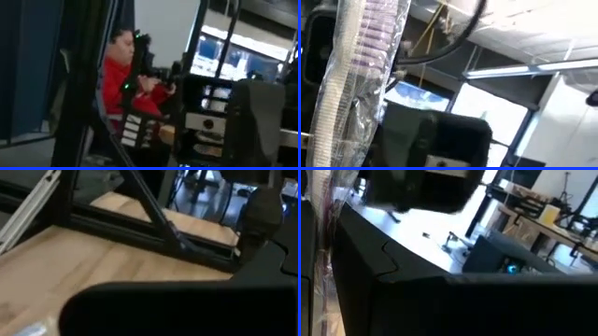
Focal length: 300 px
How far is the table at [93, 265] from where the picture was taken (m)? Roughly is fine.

approx. 0.5 meters

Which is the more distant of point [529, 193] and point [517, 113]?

point [517, 113]

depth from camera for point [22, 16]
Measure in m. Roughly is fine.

approx. 2.5 meters

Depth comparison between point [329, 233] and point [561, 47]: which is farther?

point [561, 47]

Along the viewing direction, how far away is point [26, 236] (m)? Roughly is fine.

approx. 0.5 meters

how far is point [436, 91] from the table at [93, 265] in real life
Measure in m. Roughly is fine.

approx. 5.1 meters

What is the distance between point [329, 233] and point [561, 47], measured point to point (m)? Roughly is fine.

approx. 5.3 meters

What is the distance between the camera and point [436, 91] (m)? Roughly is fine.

approx. 4.7 meters

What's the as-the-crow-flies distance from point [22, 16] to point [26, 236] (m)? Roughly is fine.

approx. 3.0 meters

